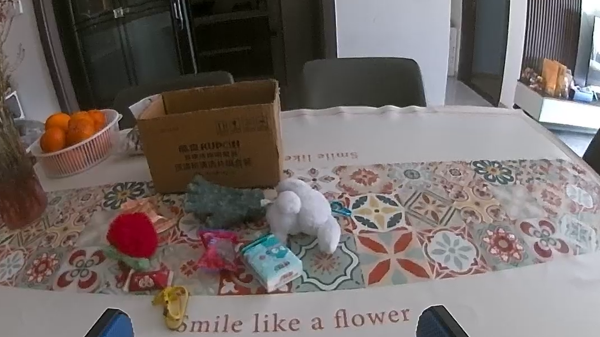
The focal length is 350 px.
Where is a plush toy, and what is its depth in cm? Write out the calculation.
Location: (301, 207)
Opposite edges: (269, 206), (336, 222)
Size in the image = sqrt((336 - 269)^2 + (222 - 206)^2) = 69 px
Actual size: about 9.4 cm
Distance from the camera = focal length * actual size / size in the image = 350 * 9.4 / 69 = 47.7 cm
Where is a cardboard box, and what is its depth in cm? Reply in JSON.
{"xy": [220, 134], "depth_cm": 53.0}
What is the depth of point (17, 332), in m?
0.377
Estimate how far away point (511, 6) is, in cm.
199.5
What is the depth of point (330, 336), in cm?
35.9
